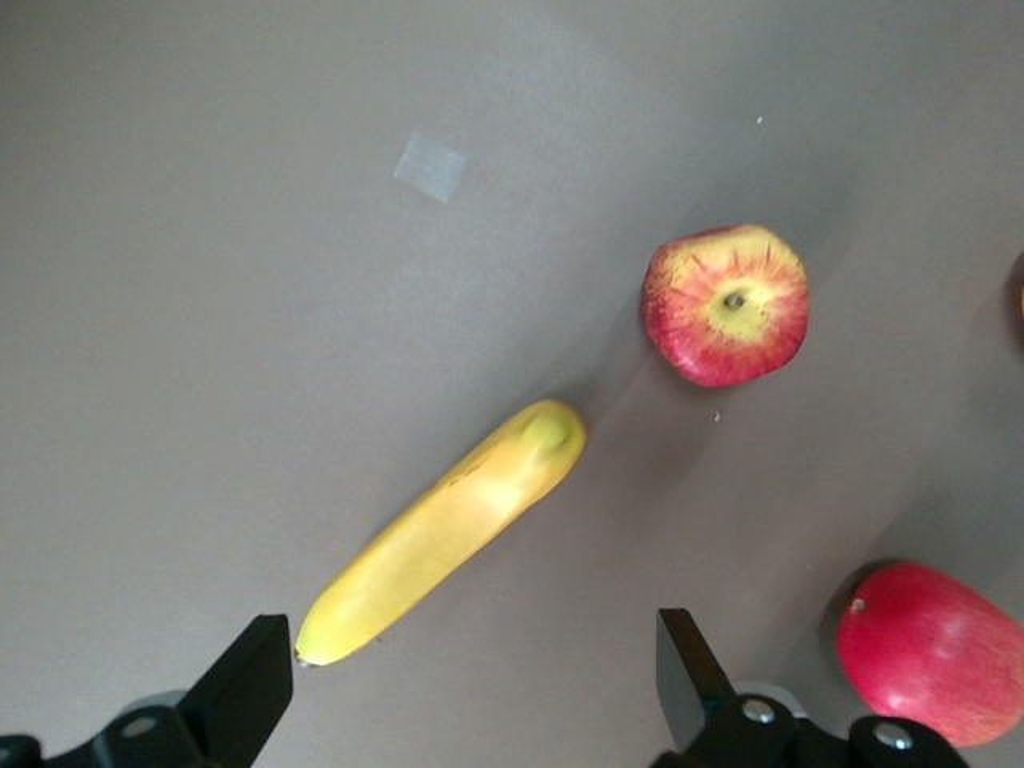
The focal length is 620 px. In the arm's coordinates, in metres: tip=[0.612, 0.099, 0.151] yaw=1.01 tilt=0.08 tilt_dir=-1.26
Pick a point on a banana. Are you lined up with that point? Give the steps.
Banana: pixel (440, 536)
Going straight down, the gripper lands at: (507, 492)
Error right in the image: about -0.031 m
Error up in the image: about -0.023 m
Image right, in the arm's axes = (cos(yaw), sin(yaw)) = (cos(1.01), sin(1.01)) = (0.532, 0.847)
Image up, in the arm's axes = (-sin(yaw), cos(yaw)) = (-0.847, 0.532)
Move = error right * image right + error up * image up = -0.031 * (0.532, 0.847) + (-0.023) * (-0.847, 0.532) = (0.003, -0.038) m
New position = tip + move = (0.612, 0.099) + (0.003, -0.038) = (0.615, 0.061) m
Length of the move = sqrt(0.003^2 + (-0.038)^2) = 0.038 m
Lined up (within 0.02 m)? 0.038 >= 0.02, so no
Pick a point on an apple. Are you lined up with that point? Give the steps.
Apple: pixel (725, 304)
Going straight down, the gripper lands at: (507, 492)
Error right in the image: about 0.092 m
Error up in the image: about 0.081 m
Image right, in the arm's axes = (cos(yaw), sin(yaw)) = (cos(1.01), sin(1.01)) = (0.532, 0.847)
Image up, in the arm's axes = (-sin(yaw), cos(yaw)) = (-0.847, 0.532)
Move = error right * image right + error up * image up = 0.092 * (0.532, 0.847) + 0.081 * (-0.847, 0.532) = (-0.020, 0.121) m
New position = tip + move = (0.612, 0.099) + (-0.020, 0.121) = (0.592, 0.220) m
Length of the move = sqrt((-0.020)^2 + 0.121^2) = 0.123 m
Lined up (within 0.02 m)? 0.123 >= 0.02, so no
